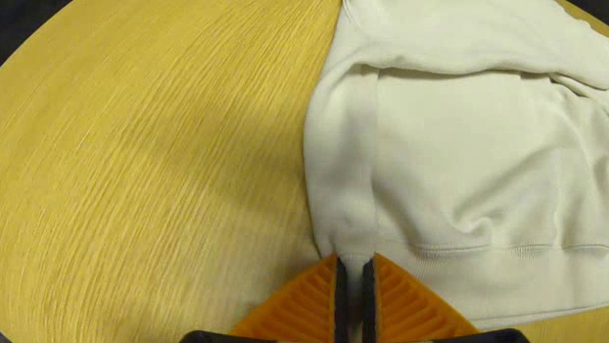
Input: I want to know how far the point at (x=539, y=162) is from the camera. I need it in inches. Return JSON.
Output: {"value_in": 6.0}
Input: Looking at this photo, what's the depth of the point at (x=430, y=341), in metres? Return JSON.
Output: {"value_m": 0.072}
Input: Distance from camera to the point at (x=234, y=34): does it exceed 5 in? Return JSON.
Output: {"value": true}
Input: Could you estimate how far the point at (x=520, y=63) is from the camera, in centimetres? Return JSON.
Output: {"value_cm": 18.4}
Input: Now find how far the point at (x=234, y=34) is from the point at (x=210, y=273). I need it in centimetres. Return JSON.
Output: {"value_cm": 18.0}
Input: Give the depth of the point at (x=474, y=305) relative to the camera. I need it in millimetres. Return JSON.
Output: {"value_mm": 125}
